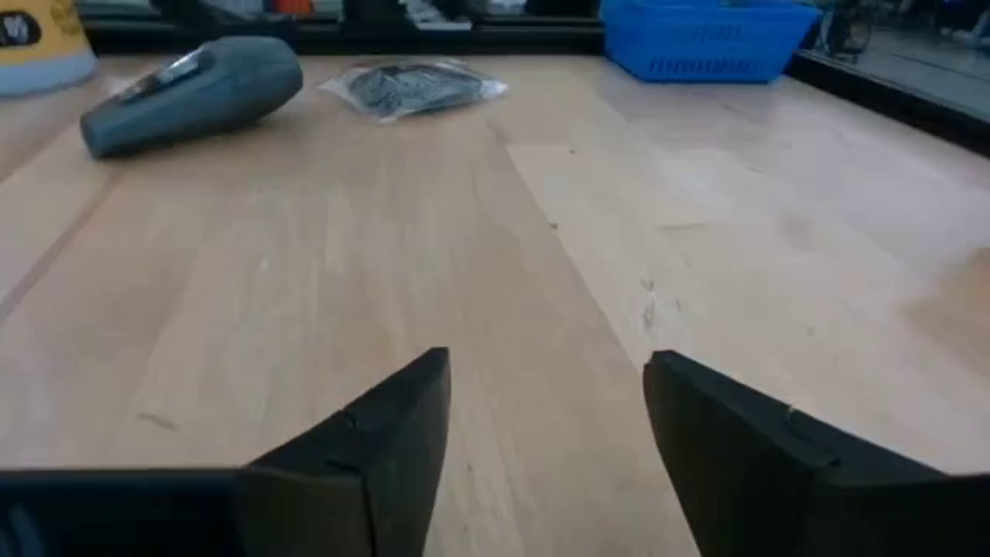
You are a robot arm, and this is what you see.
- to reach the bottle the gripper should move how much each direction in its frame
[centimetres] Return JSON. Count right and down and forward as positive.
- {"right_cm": -28.8, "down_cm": -7.9, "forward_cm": 24.2}
